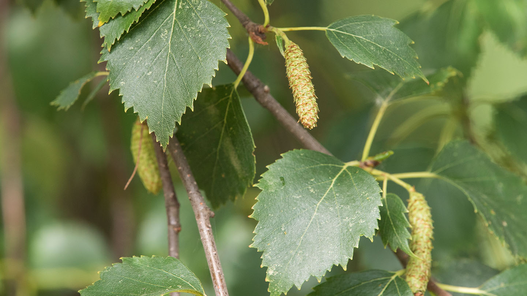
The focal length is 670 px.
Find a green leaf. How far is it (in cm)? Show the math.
Pixel: (145, 278)
Edge pixels: (80, 291), (195, 276)
Size in pixels = sqrt((195 - 80)^2 + (291 - 276)^2) = 116 px
Physical size ≈ 2.8 cm
Depth = focal length * physical size / size in pixels = 670 * 2.8 / 116 = 16.2 cm
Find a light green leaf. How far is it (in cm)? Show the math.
Pixel: (219, 144)
Edge pixels: (212, 88), (225, 201)
Size in pixels = sqrt((225 - 212)^2 + (201 - 88)^2) = 114 px
Physical size ≈ 3.1 cm
Depth = focal length * physical size / size in pixels = 670 * 3.1 / 114 = 18.2 cm
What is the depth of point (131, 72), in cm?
16.0
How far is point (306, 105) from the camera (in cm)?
16.0
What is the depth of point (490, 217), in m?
0.195
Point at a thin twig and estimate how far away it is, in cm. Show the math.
Pixel: (168, 200)
Edge pixels: (153, 132), (178, 257)
Size in pixels = sqrt((178 - 153)^2 + (257 - 132)^2) = 127 px
Physical size ≈ 3.5 cm
Depth = focal length * physical size / size in pixels = 670 * 3.5 / 127 = 18.5 cm
